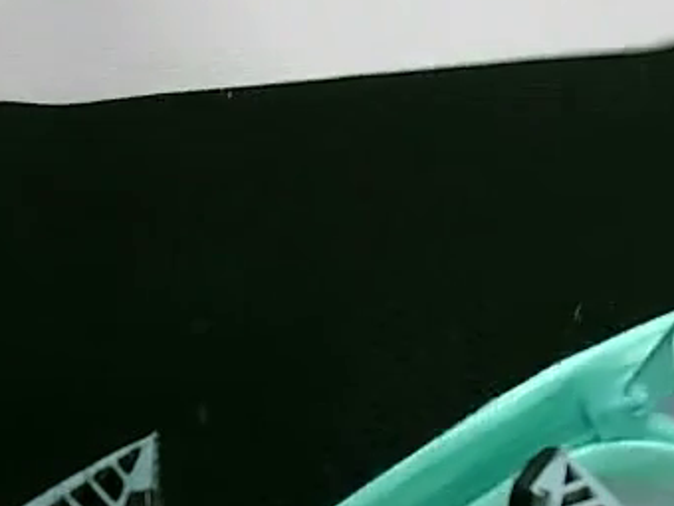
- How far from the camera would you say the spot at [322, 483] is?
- 34.9 cm.
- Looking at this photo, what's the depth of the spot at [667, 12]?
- 46.0 cm.
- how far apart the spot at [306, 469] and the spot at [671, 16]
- 27.9 cm.
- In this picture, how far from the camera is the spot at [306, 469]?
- 35.1 cm.
